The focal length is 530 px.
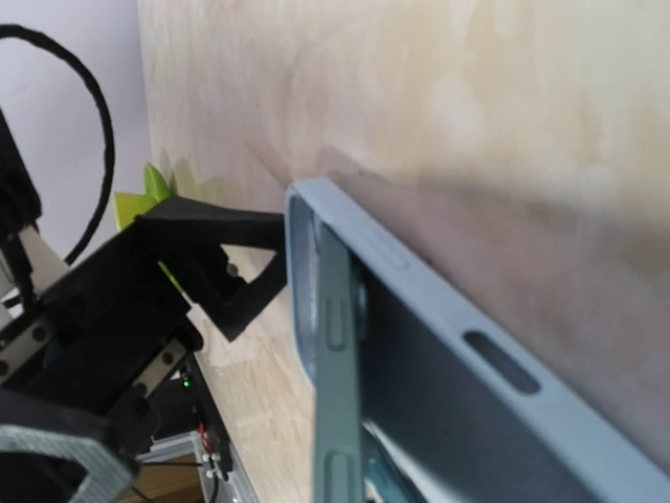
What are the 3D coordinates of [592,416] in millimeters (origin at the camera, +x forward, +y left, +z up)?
(81, -43, -27)

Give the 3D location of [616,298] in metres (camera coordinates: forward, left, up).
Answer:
(0.077, -0.044, -0.007)

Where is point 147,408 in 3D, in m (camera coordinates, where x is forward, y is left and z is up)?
(0.197, 0.071, -0.061)

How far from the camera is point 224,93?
265 mm

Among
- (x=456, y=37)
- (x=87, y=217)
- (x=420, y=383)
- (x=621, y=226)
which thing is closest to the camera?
(x=621, y=226)

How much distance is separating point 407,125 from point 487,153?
0.092 ft

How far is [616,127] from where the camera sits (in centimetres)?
7.1

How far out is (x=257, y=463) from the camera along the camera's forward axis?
38.6 cm

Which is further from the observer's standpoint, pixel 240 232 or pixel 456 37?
pixel 240 232

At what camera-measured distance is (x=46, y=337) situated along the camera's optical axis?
19.0 centimetres

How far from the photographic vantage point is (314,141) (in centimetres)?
17.2

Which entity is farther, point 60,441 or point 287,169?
point 287,169

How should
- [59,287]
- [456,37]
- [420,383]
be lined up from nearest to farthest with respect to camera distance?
[456,37] → [420,383] → [59,287]

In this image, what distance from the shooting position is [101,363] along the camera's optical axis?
194 mm

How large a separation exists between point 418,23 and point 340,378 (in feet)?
0.248

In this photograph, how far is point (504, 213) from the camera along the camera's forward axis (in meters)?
0.098

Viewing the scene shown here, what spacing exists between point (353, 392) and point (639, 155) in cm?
5.7

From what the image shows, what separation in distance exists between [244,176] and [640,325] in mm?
209

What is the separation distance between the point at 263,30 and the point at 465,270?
0.442ft

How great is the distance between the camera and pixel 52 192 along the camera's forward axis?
0.635m

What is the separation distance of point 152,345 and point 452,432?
0.139 meters

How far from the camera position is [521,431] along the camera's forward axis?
96 millimetres

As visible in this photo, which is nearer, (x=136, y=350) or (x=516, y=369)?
(x=516, y=369)
